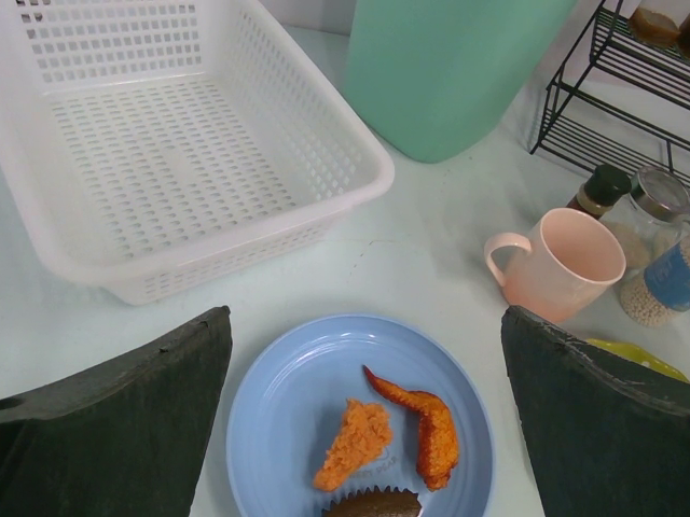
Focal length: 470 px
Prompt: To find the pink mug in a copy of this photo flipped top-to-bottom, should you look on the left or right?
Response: right

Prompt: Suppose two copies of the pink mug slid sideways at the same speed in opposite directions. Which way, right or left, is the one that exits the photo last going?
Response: left

